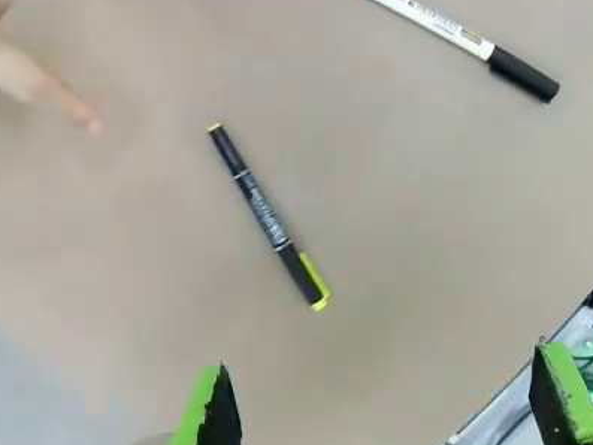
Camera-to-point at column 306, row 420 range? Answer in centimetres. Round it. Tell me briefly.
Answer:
37 cm, roughly.
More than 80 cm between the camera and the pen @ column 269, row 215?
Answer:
no
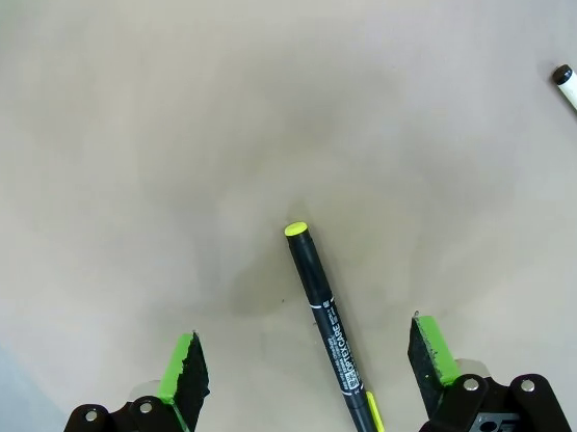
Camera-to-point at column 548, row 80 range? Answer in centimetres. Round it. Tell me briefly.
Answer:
12 cm, roughly.
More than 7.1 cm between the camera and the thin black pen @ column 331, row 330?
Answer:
yes
